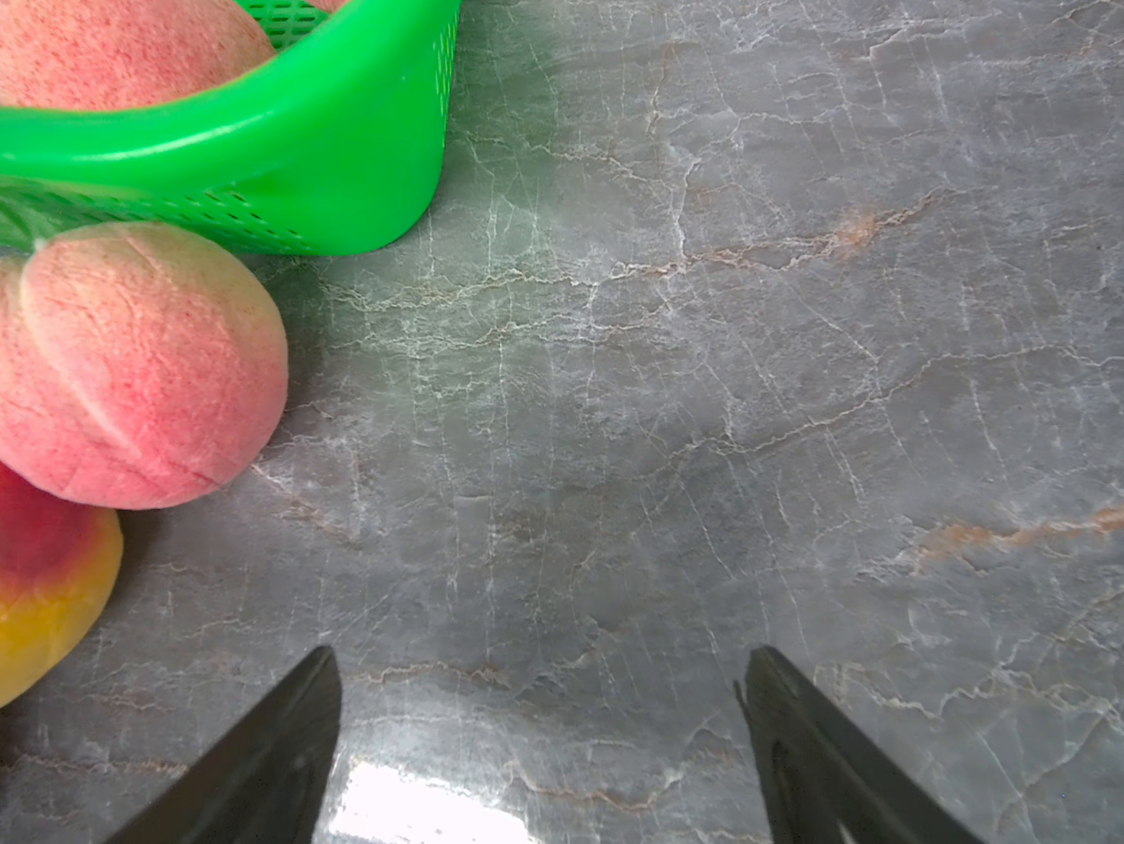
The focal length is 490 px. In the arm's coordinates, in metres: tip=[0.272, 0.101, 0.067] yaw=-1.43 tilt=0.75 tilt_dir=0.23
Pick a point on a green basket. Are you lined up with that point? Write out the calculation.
Green basket: pixel (226, 165)
Spot straight below the gripper: (552, 633)
Offset right in the picture ≈ -0.055 m
Offset up in the picture ≈ 0.085 m
Picture right, in the arm's axes = (cos(yaw), sin(yaw)) = (cos(-1.43), sin(-1.43)) = (0.140, -0.990)
Picture up, in the arm's axes = (-sin(yaw), cos(yaw)) = (0.990, 0.140)
Move = offset right × picture right + offset up × picture up = -0.055 × (0.140, -0.990) + 0.085 × (0.990, 0.140) = (0.076, 0.066) m
New position = tip + move = (0.272, 0.101) + (0.076, 0.066) = (0.348, 0.167) m
Distance to move = √(0.076² + 0.066²) = 0.101 m
Lined up (within 0.02 m)? 0.101 ≥ 0.02, so no
